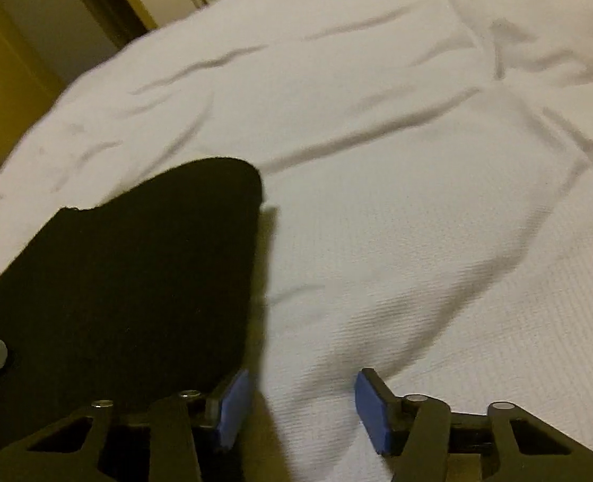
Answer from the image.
The white bed at pixel (433, 196) is how far from the camera? Measure in centimetres. Format: JSON Answer: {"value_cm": 20.5}
How far from the camera would you say point (412, 438) is? Measure in centimetres. Format: JSON Answer: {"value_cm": 7.3}
Distance between the white bed at pixel (433, 196) and point (226, 138) please
Measure in centimetres. Format: JSON Answer: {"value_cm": 25.2}
Which one is farther, camera-wise: point (381, 163) or point (544, 225)? Format: JSON Answer: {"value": "point (381, 163)"}
Verify: point (275, 257) has smaller depth from the camera than point (458, 301). Format: JSON Answer: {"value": false}
Report the point-to-point distance between point (384, 476) and point (275, 257). Measure in centimetres. Format: JSON Answer: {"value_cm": 13.2}
When you look at this picture and think about how far things are from the camera, which would you say is nearer, point (226, 138) or point (384, 476)? Format: JSON Answer: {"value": "point (384, 476)"}
Estimate the distance that separates point (458, 301) and point (381, 163). Measure in centimetres. Format: JSON Answer: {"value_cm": 12.0}
